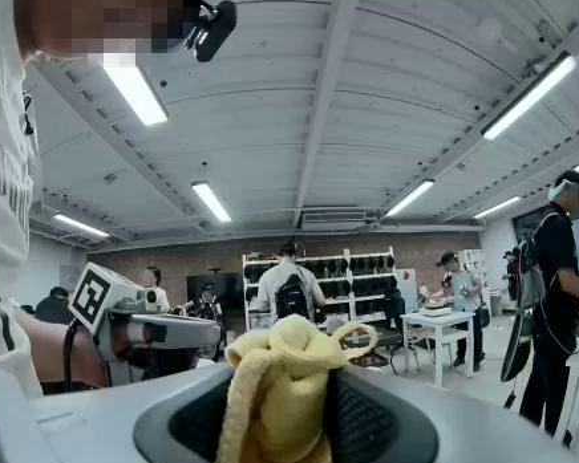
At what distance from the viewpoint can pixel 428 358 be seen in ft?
7.665

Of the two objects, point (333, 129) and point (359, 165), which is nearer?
point (333, 129)

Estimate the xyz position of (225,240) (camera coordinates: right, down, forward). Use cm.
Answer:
(-149.7, 19.3, 452.8)

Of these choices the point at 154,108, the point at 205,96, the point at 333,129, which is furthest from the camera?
the point at 333,129

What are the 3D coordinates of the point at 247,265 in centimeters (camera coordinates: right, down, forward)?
(-79.5, 64.3, 368.7)

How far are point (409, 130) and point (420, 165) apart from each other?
0.868m

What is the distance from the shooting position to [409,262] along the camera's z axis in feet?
14.677

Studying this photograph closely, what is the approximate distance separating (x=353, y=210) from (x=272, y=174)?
1939mm

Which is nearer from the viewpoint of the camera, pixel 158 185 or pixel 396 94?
pixel 396 94

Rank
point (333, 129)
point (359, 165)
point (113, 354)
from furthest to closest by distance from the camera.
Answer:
1. point (359, 165)
2. point (333, 129)
3. point (113, 354)

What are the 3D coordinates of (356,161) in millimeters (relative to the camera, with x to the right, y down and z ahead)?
(940, -1013, 2746)

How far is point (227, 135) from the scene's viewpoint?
215.8cm

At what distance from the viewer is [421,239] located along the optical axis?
4638mm

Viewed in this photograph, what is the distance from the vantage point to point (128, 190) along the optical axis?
274.4 cm

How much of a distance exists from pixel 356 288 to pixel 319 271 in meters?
0.834

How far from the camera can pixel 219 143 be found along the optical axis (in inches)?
88.94

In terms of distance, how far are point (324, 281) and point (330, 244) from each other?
1030 millimetres

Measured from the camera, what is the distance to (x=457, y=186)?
10.764 ft

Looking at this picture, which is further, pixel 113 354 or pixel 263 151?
pixel 263 151

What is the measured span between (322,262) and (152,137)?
342.7cm

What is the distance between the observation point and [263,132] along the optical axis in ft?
7.105

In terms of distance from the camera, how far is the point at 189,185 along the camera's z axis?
2956 mm

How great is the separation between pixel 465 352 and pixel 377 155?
3058mm
